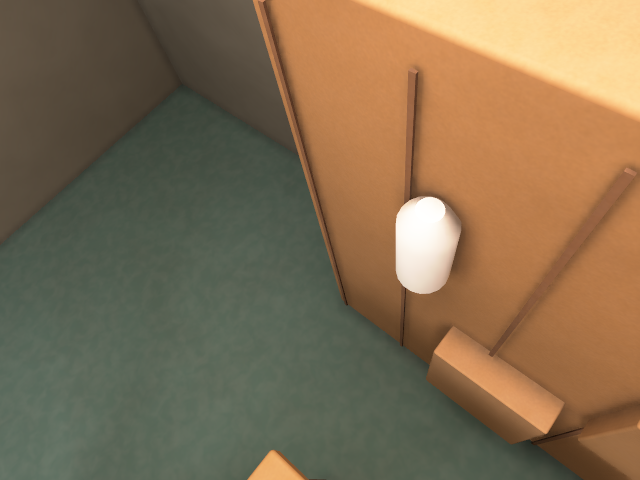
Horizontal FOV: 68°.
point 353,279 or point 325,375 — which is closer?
point 353,279

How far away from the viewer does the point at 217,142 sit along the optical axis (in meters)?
2.15

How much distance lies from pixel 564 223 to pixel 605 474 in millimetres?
977

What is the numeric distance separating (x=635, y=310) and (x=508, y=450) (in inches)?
40.09

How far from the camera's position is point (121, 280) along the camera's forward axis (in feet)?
6.23

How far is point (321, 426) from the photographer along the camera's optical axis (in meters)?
1.54

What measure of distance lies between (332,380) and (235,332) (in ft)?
1.31

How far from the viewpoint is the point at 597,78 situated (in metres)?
0.41

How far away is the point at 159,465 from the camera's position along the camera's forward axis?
1.56 m

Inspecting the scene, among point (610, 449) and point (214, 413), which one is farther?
point (214, 413)

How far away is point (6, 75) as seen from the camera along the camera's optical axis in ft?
5.65

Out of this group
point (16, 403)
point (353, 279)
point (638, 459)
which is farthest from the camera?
point (16, 403)

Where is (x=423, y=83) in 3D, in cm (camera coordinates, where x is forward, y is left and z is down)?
(54.2, -11.9, -18.0)

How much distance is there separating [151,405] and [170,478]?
0.25 meters

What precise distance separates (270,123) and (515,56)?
1634 millimetres

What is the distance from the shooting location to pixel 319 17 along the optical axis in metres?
0.58

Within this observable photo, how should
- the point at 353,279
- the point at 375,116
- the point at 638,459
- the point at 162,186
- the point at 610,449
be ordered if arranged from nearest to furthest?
the point at 375,116
the point at 638,459
the point at 610,449
the point at 353,279
the point at 162,186

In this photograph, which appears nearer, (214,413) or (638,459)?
(638,459)

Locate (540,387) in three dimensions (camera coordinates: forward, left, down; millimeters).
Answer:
(1024, -479, 320)

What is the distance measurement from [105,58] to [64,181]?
584mm

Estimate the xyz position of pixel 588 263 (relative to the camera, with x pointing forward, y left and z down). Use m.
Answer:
(0.589, -0.335, 0.029)

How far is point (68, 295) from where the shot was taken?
1901 mm

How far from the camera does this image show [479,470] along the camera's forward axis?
1.42 m
